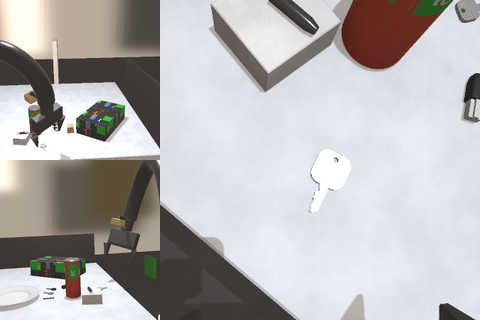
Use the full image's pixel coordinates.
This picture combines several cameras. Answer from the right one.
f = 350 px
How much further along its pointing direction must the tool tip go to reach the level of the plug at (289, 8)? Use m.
~0.091 metres
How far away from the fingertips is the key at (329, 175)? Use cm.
~11.6 centimetres
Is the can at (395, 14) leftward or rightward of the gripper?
right
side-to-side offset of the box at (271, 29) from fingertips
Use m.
0.030 metres to the left
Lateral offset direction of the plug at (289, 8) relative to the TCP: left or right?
left
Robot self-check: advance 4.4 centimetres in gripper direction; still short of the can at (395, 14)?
yes
